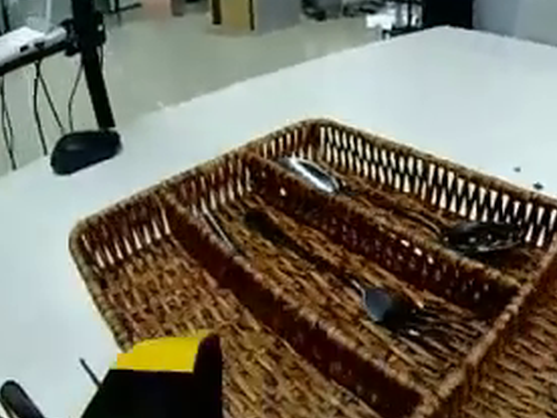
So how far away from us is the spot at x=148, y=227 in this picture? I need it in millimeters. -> 333 millimeters
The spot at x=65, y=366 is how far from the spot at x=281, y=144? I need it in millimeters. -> 261 millimeters
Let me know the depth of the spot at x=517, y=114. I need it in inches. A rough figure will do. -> 20 inches
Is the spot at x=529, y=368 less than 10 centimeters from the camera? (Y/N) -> N
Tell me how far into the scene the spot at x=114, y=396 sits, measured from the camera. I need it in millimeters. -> 88 millimeters
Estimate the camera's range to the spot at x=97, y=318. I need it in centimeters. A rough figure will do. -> 29 centimeters
